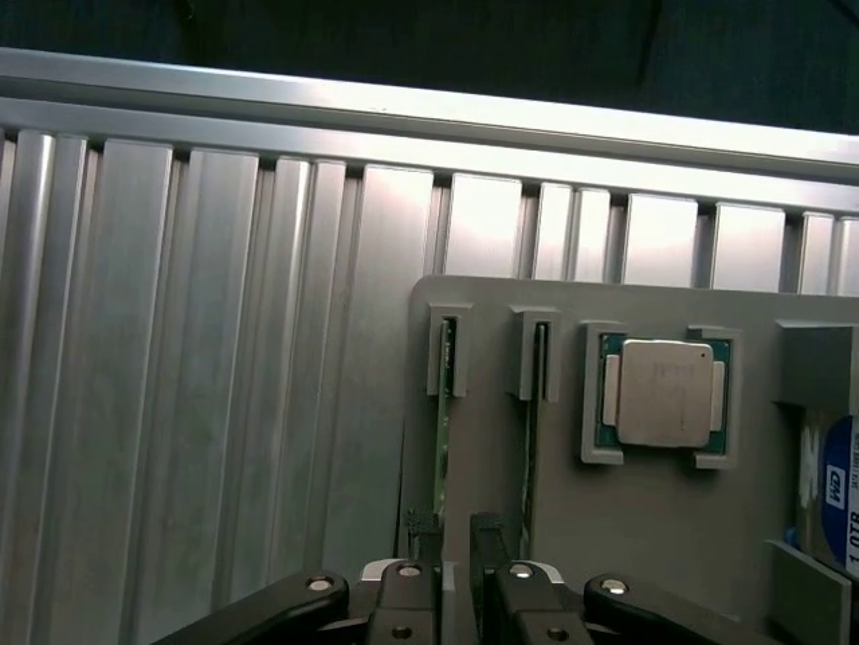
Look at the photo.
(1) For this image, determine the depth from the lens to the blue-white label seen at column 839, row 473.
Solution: 20 centimeters
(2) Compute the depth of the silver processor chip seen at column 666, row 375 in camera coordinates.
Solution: 21 centimeters
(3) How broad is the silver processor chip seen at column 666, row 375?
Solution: 4 centimeters
